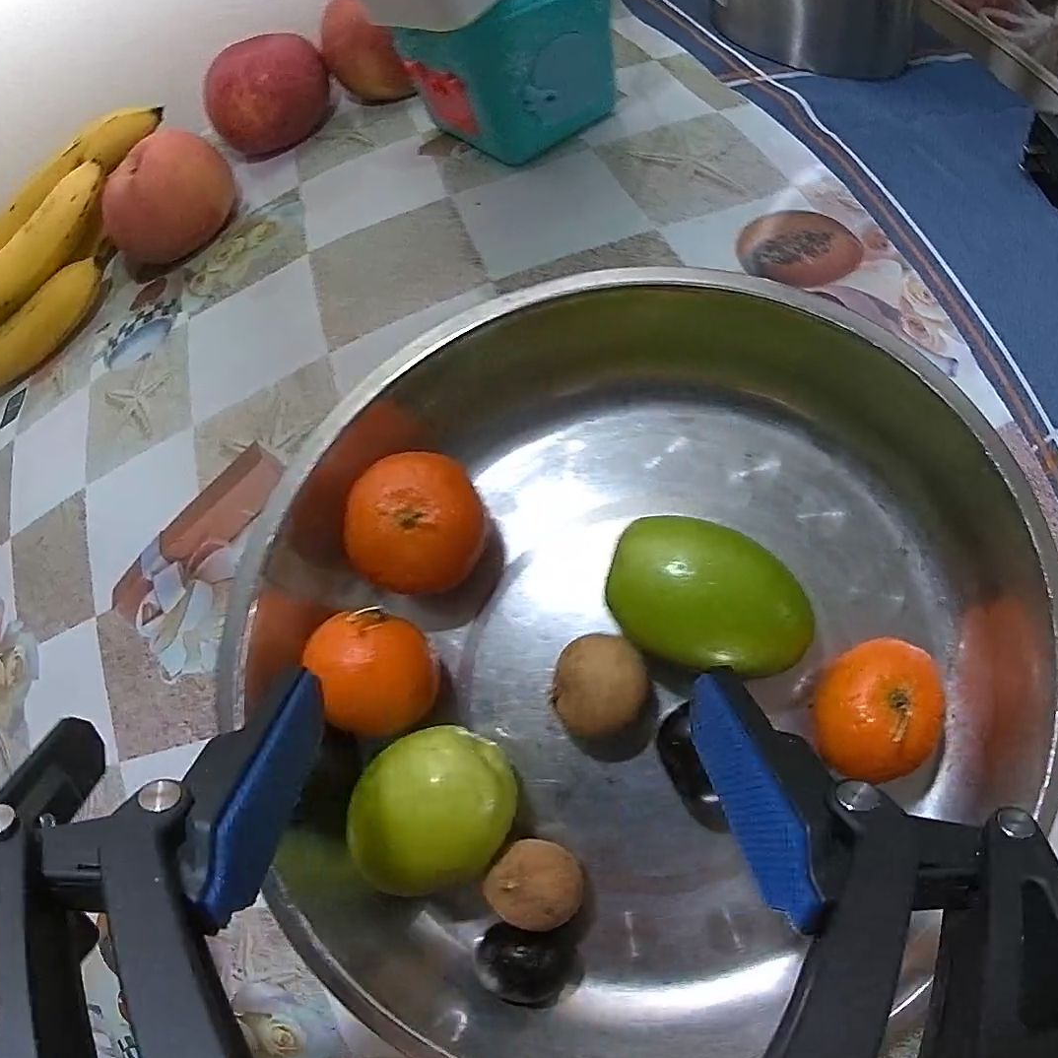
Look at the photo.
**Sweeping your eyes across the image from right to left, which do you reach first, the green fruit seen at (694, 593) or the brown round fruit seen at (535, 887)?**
The green fruit

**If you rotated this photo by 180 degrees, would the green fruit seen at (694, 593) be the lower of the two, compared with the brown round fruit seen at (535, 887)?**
Yes

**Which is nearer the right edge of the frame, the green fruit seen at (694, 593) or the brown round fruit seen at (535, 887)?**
The green fruit

